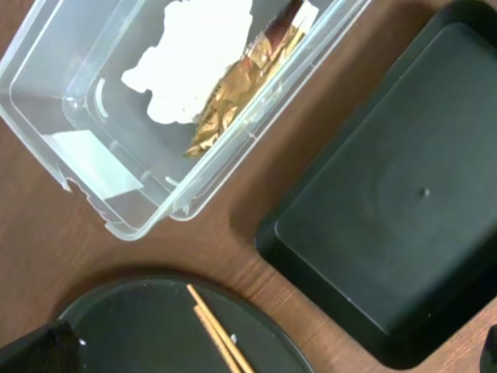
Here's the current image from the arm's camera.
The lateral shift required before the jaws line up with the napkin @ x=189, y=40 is 3.0 inches to the left.
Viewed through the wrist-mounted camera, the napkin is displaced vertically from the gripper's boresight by 1.4 inches up.
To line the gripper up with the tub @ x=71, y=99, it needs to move 8.4 inches to the left.
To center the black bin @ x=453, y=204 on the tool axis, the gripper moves 6.1 inches to the right and 3.9 inches down.
